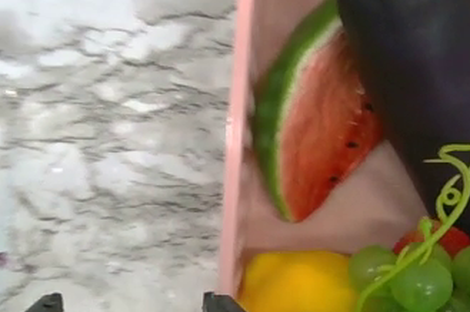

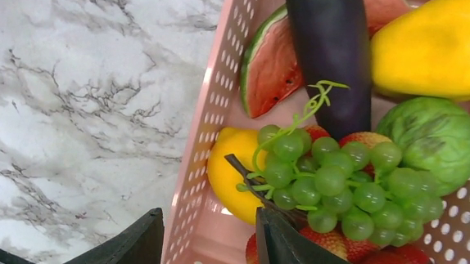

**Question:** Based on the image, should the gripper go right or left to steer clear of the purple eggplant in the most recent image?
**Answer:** left

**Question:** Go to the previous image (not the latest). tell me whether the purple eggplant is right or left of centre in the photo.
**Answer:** right

